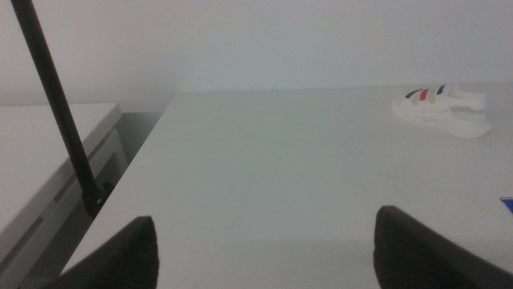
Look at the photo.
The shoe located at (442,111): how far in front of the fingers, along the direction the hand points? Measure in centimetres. 34.8 cm.
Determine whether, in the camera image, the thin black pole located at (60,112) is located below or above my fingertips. Above.
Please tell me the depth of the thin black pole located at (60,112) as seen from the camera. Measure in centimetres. 42.5 cm.
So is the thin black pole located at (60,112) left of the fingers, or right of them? Left.
